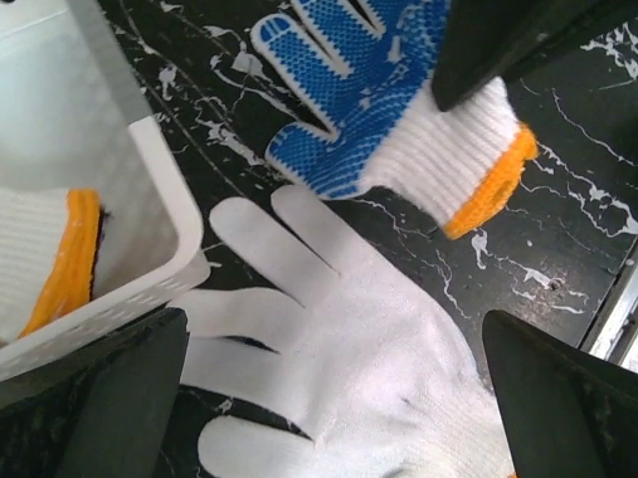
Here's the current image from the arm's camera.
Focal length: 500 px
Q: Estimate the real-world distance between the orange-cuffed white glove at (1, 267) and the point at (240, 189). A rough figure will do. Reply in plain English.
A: Taking depth into account, the orange-cuffed white glove at (1, 267) and the point at (240, 189) are 12cm apart.
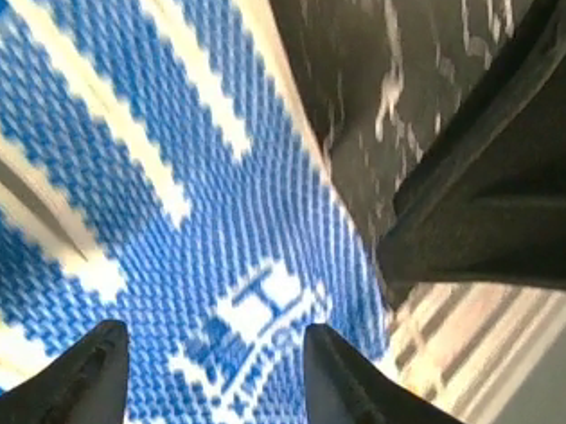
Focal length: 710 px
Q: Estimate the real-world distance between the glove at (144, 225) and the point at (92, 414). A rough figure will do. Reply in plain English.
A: Taking depth into account, the glove at (144, 225) and the point at (92, 414) are 9cm apart.
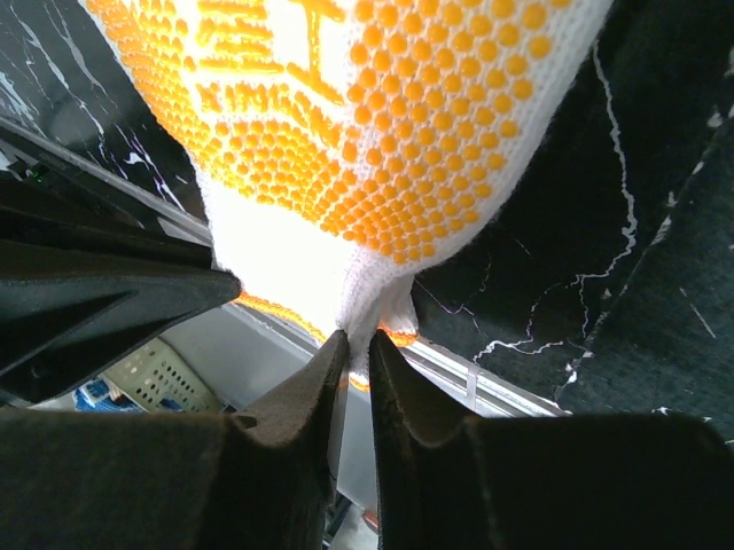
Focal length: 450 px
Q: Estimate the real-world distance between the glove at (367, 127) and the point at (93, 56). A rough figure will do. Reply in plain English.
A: Taking depth into account, the glove at (367, 127) and the point at (93, 56) are 15cm apart.
